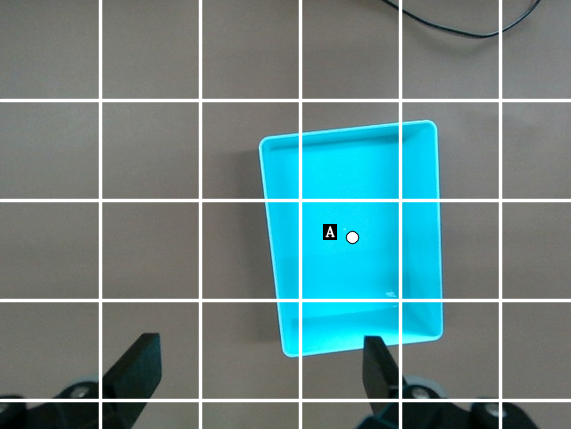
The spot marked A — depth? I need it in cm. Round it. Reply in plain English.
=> I'd estimate 59 centimetres.
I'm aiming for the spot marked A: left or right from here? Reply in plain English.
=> I'd say right.
